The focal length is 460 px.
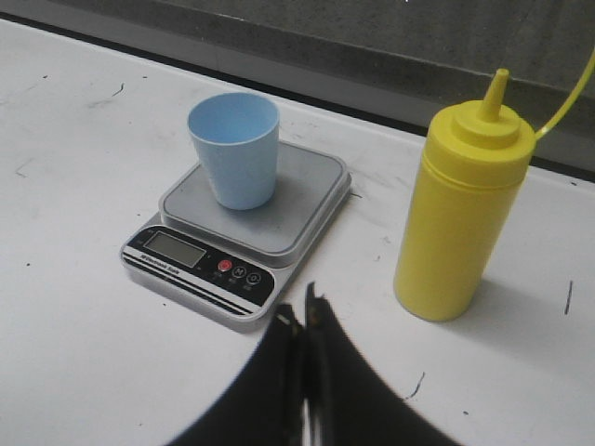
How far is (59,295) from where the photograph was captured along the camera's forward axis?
0.39 m

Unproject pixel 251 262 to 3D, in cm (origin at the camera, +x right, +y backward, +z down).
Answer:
(-3.7, -39.1, 4.3)

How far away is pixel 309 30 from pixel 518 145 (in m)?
0.36

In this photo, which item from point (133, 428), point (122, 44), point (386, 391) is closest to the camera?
point (386, 391)

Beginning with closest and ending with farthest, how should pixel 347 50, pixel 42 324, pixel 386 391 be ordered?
pixel 386 391 → pixel 42 324 → pixel 347 50

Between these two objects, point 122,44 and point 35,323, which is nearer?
point 35,323

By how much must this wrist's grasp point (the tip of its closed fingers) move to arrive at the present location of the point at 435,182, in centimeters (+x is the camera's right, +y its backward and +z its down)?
(8.2, -16.1, -5.0)

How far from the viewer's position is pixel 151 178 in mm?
506

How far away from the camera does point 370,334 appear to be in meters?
0.36

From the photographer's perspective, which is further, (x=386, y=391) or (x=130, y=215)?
(x=130, y=215)

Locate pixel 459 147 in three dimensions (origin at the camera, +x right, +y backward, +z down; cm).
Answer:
(9.4, -26.1, -3.7)

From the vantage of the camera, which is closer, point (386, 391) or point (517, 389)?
point (386, 391)

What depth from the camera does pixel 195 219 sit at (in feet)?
1.33

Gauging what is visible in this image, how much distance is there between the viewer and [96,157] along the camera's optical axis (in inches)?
21.03

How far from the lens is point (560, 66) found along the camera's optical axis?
474 mm

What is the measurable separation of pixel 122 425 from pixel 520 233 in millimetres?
375

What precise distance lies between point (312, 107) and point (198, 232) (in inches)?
10.86

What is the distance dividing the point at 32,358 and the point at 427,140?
0.33 meters

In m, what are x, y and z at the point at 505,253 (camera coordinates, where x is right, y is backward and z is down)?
(0.192, -0.420, 0.037)

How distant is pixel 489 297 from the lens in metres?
0.39

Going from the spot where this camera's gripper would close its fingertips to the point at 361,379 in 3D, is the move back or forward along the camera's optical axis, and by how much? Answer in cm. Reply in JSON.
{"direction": "back", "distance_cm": 3.9}

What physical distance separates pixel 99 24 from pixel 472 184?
669mm

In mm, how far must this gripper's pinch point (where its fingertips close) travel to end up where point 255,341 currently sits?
256

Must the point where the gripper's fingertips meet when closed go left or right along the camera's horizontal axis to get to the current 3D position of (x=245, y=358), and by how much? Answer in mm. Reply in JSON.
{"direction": "left", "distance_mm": 40}

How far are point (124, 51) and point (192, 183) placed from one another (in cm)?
40.4

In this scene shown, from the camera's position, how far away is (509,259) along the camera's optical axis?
0.41 metres

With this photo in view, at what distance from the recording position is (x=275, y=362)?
83 millimetres
